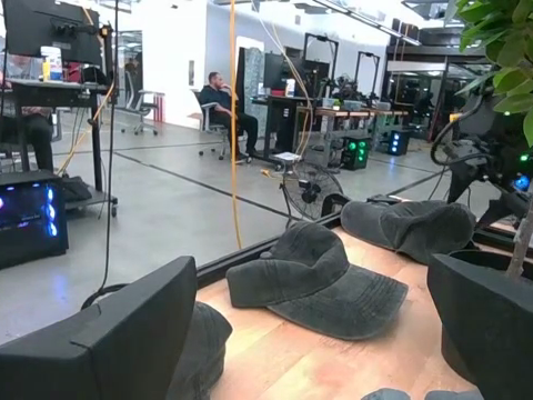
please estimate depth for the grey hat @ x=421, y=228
About 22.6 inches
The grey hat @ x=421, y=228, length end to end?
About 7.9 inches
